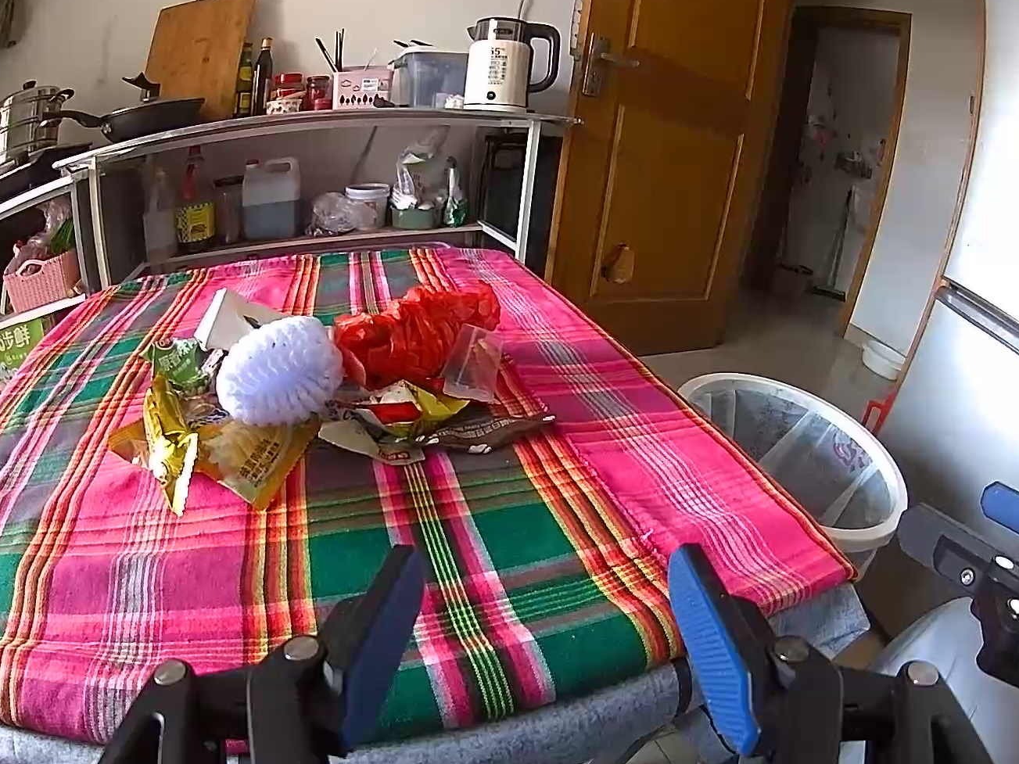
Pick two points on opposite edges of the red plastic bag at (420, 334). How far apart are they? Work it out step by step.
True size ≈ 4.9 cm
Edges: (404, 295), (437, 375)
Size in the image = √((437 - 404)² + (375 - 295)²) = 87 px
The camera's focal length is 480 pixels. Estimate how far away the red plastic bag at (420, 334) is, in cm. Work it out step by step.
Depth = focal length × true size / size in the image = 480 × 4.9 / 87 = 27.0 cm
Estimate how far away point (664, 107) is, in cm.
109.6
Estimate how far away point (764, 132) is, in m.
1.28
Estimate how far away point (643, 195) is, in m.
1.24
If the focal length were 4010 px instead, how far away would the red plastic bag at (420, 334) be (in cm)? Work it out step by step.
Depth = focal length × true size / size in the image = 4010 × 4.9 / 87 = 225.9 cm
